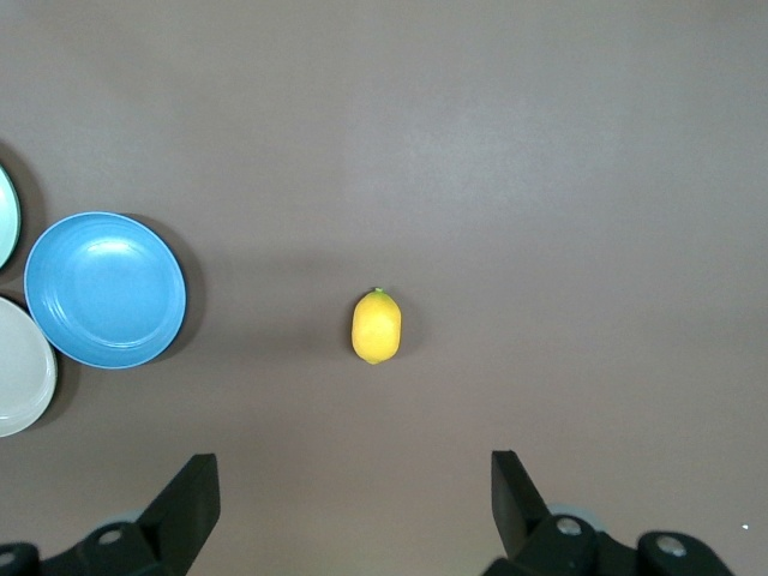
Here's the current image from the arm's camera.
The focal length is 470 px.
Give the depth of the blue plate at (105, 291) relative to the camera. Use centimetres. Maybe 59.6 centimetres.
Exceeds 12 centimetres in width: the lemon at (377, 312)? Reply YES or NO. NO.
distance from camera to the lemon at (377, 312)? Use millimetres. Roughly 548 millimetres from the viewpoint.
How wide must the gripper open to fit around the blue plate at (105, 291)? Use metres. Close to 0.195 metres.
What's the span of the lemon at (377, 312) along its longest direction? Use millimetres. Estimated 91 millimetres.
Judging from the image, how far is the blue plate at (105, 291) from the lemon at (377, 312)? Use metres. The distance is about 0.357 metres.
